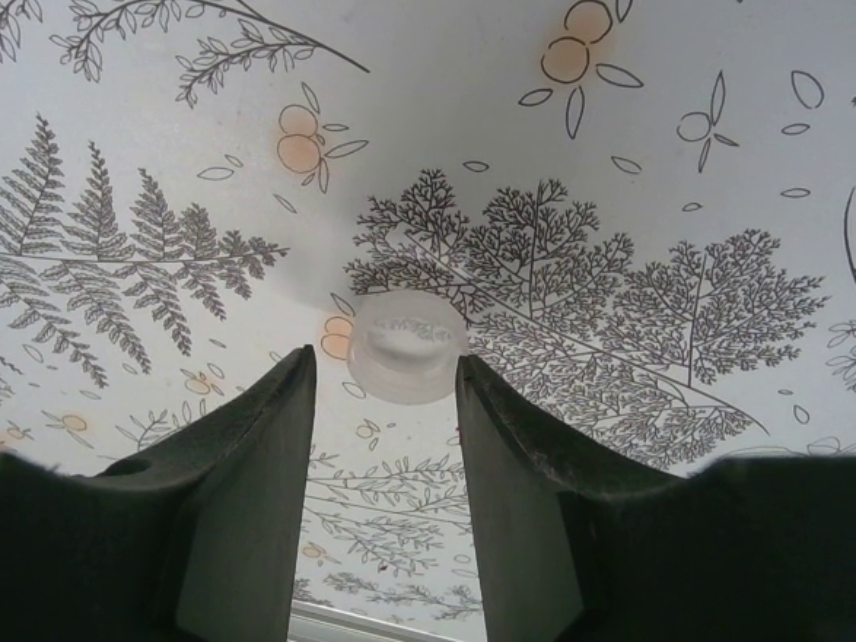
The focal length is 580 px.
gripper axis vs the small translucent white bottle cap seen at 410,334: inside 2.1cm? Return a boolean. True
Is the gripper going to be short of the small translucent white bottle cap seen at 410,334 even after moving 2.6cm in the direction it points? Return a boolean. False
